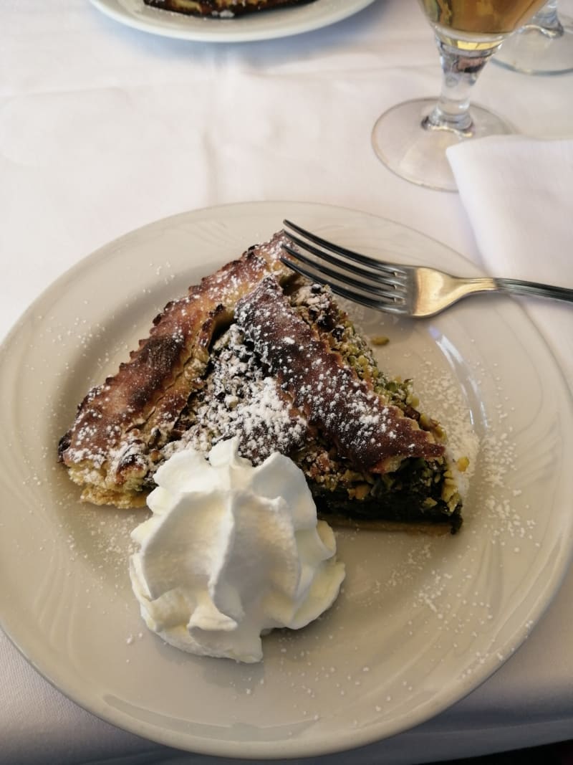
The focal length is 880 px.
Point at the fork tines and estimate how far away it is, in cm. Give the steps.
Pixel: (344, 271)
Edge pixels: (283, 244), (402, 298)
Apparent span = sqrt((402 - 283)^2 + (298 - 244)^2) = 131 px
True span: about 5.0 cm
Distance from the camera = focal length * true span / apparent span = 880 * 5.0 / 131 = 33.6 cm
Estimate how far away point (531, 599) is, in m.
0.264
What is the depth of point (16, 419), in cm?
30.7
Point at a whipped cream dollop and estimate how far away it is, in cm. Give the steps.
Pixel: (230, 553)
Edge pixels: (208, 654), (237, 440)
Apparent span = sqrt((237 - 208)^2 + (654 - 440)^2) = 216 px
True span: about 6.6 cm
Distance from the camera = focal length * true span / apparent span = 880 * 6.6 / 216 = 26.9 cm
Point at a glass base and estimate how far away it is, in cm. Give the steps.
Pixel: (425, 143)
Edge pixels: (374, 149), (514, 130)
Apparent span = sqrt((514 - 374)^2 + (149 - 130)^2) = 141 px
True span: about 6.5 cm
Distance from the camera = focal length * true span / apparent span = 880 * 6.5 / 141 = 40.6 cm
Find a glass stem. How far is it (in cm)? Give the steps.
Pixel: (457, 87)
Edge pixels: (445, 129), (467, 50)
Apparent span = sqrt((467 - 445)^2 + (129 - 50)^2) = 82 px
True span: about 3.7 cm
Distance from the camera = focal length * true span / apparent span = 880 * 3.7 / 82 = 39.7 cm
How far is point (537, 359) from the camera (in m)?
0.314
